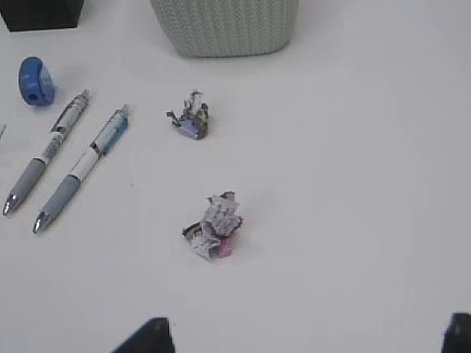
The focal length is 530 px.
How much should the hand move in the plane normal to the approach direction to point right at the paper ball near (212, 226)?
It's 2.5 inches to the left and 3.5 inches down in the gripper's frame.

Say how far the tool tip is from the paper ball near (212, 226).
Looks like 10.7 inches.

